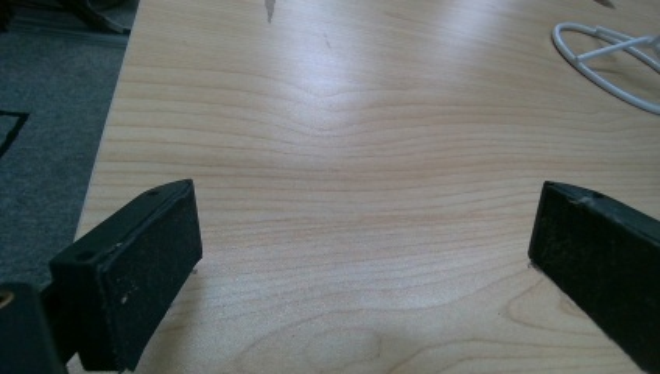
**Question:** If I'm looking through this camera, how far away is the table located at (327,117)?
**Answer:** ~0.165m

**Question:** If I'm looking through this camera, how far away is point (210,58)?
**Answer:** ~0.169m

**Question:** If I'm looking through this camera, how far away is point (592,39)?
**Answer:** ~0.349m

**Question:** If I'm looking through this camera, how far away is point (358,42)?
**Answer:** ~0.217m

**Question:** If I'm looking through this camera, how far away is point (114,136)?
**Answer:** ~0.128m

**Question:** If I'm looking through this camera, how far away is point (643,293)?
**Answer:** ~0.065m

